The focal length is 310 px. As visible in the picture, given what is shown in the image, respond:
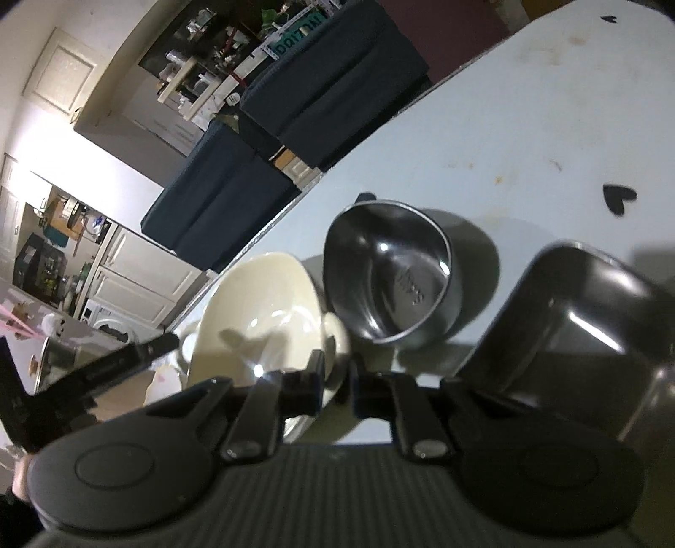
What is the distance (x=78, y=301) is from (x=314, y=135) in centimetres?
291.7

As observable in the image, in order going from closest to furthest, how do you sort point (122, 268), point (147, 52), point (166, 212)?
1. point (166, 212)
2. point (147, 52)
3. point (122, 268)

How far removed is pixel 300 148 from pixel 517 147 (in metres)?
0.555

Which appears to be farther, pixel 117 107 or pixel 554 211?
pixel 117 107

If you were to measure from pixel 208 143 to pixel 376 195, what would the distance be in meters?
0.512

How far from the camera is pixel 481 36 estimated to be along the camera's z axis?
0.994 m

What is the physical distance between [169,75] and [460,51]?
155.9cm

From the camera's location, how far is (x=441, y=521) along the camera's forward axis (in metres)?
0.037

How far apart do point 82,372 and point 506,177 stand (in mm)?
326

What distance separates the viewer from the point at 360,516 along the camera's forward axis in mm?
39

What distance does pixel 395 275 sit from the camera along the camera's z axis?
21.8 centimetres

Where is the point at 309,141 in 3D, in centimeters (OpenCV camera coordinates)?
(-6.1, -32.8, 65.0)

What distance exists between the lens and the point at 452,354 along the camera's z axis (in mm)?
173

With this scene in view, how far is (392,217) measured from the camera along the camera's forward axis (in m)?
0.205

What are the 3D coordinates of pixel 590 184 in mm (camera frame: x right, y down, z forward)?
(163, -66, 144)

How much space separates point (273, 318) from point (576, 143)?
25.7 cm

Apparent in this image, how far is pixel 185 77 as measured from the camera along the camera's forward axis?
4.445 feet

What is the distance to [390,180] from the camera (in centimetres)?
27.2

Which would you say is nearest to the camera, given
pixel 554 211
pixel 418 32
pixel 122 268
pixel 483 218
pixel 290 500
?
pixel 290 500

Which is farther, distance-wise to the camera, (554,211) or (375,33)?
(375,33)

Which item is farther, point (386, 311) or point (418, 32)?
point (418, 32)

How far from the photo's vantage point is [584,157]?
151 mm

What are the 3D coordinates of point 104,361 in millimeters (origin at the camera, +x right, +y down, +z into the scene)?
(-166, 53, 175)
